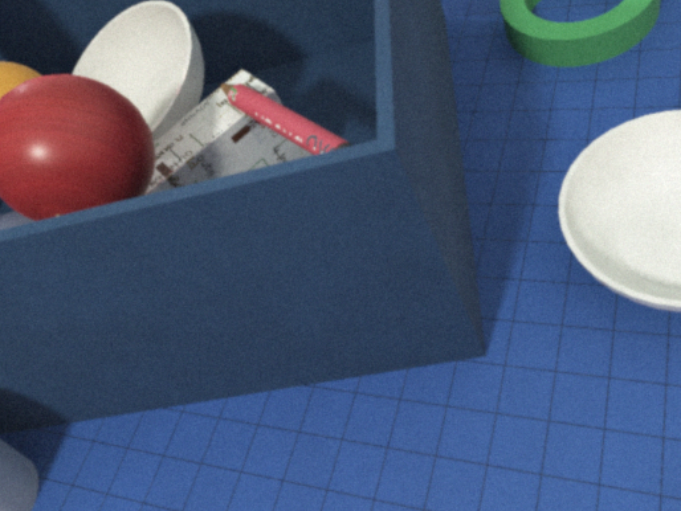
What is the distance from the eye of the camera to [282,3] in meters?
0.521

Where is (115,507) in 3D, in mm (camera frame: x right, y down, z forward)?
(-126, 142, 395)

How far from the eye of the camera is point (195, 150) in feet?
1.308

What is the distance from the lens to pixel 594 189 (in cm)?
37.0

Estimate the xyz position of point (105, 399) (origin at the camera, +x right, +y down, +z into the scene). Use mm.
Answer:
(-137, 84, 410)

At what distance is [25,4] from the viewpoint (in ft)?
1.744

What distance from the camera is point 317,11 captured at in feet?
1.723

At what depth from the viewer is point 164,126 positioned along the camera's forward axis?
1.354ft

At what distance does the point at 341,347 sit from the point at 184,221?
0.122 meters

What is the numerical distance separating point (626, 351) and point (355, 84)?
0.294m

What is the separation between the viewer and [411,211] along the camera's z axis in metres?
0.260

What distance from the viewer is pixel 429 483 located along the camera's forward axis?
33.6cm

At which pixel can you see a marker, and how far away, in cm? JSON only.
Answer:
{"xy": [282, 119], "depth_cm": 35.8}
